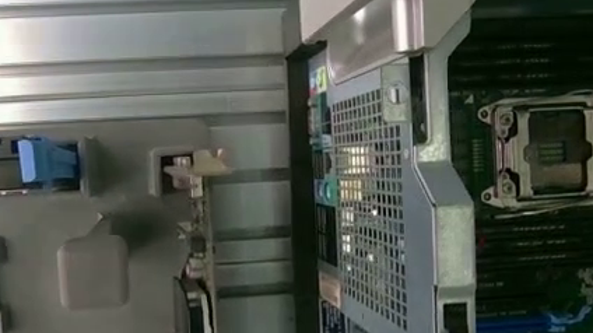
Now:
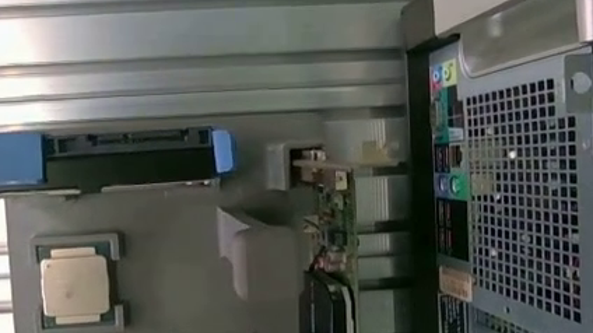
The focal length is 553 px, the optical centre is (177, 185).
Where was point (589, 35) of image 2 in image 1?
[401, 46]
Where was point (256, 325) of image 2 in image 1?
[136, 331]
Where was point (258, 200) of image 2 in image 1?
[139, 206]
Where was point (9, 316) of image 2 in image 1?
out of view
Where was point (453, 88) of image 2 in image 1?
[324, 95]
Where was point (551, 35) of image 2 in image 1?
[383, 44]
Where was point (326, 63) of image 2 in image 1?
[210, 69]
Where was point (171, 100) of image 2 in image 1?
[53, 105]
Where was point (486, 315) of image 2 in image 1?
[355, 321]
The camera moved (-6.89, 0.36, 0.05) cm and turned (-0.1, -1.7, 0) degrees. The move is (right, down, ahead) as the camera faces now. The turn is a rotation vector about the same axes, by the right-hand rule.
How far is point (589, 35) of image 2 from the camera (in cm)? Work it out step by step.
Match in image 1: (401, 46)
Lens distortion: too large to triangulate
Estimated depth ≈ 22.1 cm
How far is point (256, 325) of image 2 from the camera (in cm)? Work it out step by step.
Match in image 1: (136, 331)
Lens distortion: small
Corrected for the turn = (136, 331) rotated by (0.1, 1.7, 0) degrees = (152, 330)
Parallax in x = 152 - 256 = -104 px
Pixels from centre = 152 - 177 = -25 px
Depth = (focal length × move right - pixels from centre × move ahead) / parallax = (553 × (-6.89) - (-25) × 0.05) / (-104) = (-3810.17 - (-1.25)) / (-104) = -3808.92 / (-104) = 36.6 cm
